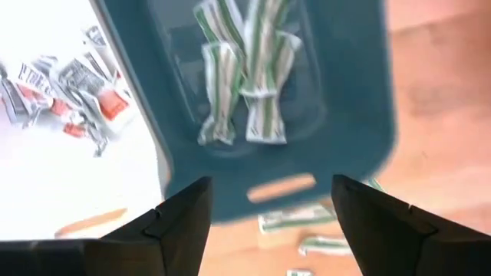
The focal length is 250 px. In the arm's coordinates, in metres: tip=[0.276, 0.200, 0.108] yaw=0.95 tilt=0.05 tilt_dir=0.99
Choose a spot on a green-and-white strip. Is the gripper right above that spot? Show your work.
Green-and-white strip: pixel (265, 131)
Spot straight below the gripper: (254, 123)
Gap right in the image ≈ 0.009 m
Gap up in the image ≈ -0.007 m
Image right, in the arm's axes = (cos(yaw), sin(yaw)) = (cos(0.95), sin(0.95)) = (0.582, 0.813)
Image up, in the arm's axes = (-sin(yaw), cos(yaw)) = (-0.813, 0.582)
Move = gap right × image right + gap up × image up = 0.009 × (0.582, 0.813) + (-0.007) × (-0.813, 0.582) = (0.011, 0.003) m
Target = tip + move = (0.276, 0.200) + (0.011, 0.003) = (0.287, 0.203) m
Length of the move = √(0.011² + 0.003²) = 0.011 m
Lined up (within 0.02 m)? 0.011 < 0.02, so yes
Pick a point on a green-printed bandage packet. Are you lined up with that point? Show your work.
Green-printed bandage packet: pixel (222, 54)
Spot straight below the gripper: (254, 123)
Gap right in the image ≈ -0.023 m
Gap up in the image ≈ 0.053 m
Image right, in the arm's axes = (cos(yaw), sin(yaw)) = (cos(0.95), sin(0.95)) = (0.582, 0.813)
Image up, in the arm's axes = (-sin(yaw), cos(yaw)) = (-0.813, 0.582)
Move = gap right × image right + gap up × image up = -0.023 × (0.582, 0.813) + 0.053 × (-0.813, 0.582) = (-0.056, 0.012) m
Target = tip + move = (0.276, 0.200) + (-0.056, 0.012) = (0.220, 0.212) m
Length of the move = √((-0.056)² + 0.012²) = 0.057 m
Lined up (within 0.02 m)? 0.057 ≥ 0.02, so no
